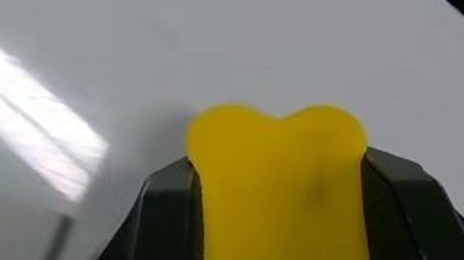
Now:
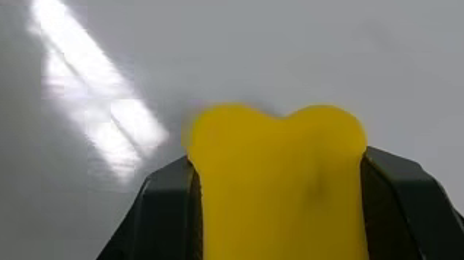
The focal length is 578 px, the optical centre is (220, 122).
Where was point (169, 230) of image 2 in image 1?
on the gripper
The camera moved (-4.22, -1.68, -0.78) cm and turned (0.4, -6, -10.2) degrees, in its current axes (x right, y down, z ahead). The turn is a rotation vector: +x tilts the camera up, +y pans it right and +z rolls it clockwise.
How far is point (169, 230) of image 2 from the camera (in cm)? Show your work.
Same point in image 1: it moves with the camera, so can't triangulate
Depth by eye ≈ 7.2 cm
